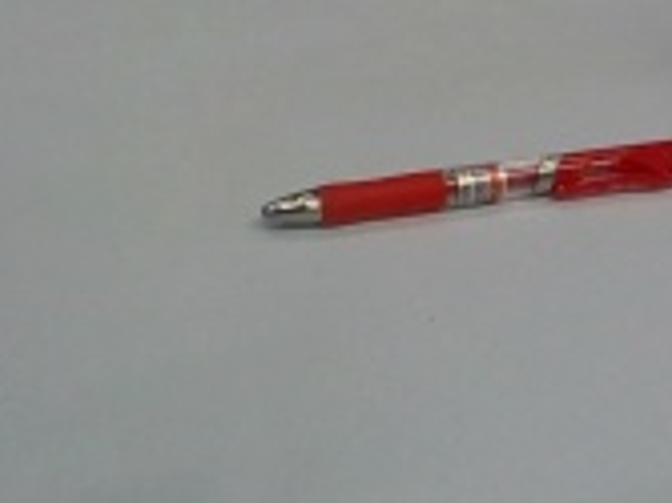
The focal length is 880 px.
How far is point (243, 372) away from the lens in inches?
8.51

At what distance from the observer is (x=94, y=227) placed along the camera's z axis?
254mm

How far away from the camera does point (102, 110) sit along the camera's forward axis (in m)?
0.303

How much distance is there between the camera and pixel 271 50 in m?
0.343

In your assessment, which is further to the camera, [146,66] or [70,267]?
[146,66]

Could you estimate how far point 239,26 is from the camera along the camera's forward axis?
0.359 m

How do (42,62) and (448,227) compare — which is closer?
(448,227)

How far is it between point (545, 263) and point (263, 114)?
0.372 feet

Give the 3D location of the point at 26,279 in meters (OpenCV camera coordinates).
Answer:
(-0.084, 0.007, 0.237)

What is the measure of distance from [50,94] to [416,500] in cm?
20.1

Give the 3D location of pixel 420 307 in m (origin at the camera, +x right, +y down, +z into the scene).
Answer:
(0.022, 0.015, 0.236)

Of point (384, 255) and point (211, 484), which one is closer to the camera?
point (211, 484)

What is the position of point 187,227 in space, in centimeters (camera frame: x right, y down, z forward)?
(-4.4, -0.7, 25.6)

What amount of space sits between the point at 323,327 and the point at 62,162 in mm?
109

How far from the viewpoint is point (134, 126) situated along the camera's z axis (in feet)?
0.972

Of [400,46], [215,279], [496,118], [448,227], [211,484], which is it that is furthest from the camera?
[400,46]

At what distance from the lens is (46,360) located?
21.6 centimetres

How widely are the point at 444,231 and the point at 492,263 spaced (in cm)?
1.9

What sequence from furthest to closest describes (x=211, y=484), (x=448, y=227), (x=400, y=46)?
1. (x=400, y=46)
2. (x=448, y=227)
3. (x=211, y=484)

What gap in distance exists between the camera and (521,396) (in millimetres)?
215

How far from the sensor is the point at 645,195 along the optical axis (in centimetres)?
28.0

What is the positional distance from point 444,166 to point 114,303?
11.6 cm

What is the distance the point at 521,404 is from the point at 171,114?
0.525ft
